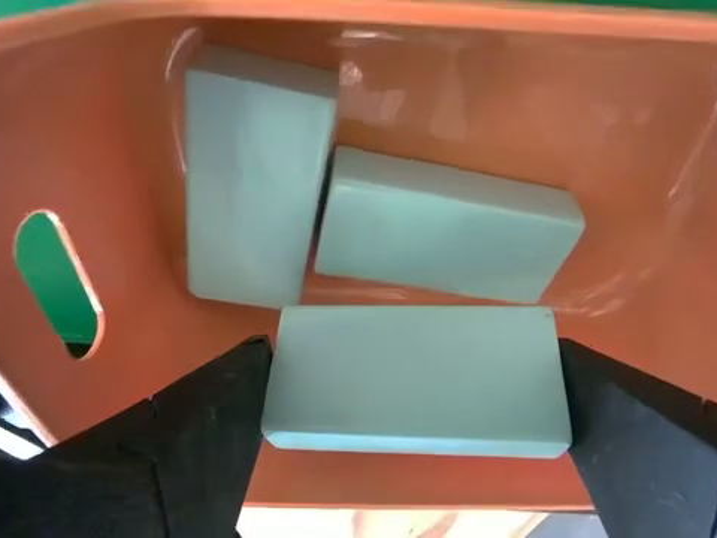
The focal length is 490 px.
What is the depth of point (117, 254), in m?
0.110
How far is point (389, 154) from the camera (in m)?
0.123
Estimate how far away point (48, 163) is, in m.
0.083
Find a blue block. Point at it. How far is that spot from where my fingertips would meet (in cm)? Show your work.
Where the fingertips would meet: at (411, 357), depth ~ 11.0 cm
Blue block: at (417, 380), depth ~ 9.7 cm
Ahead = object depth - fingertip depth = 9.7 - 11.0 = -1.3 cm
Right of the fingertips ~ 0.0 cm
Down from the fingertips ~ 0.3 cm
Distance = sqrt(ahead**2 + right**2 + down**2) = sqrt((-1.3)**2 + 0.0**2 + 0.3**2) = 1.3 cm
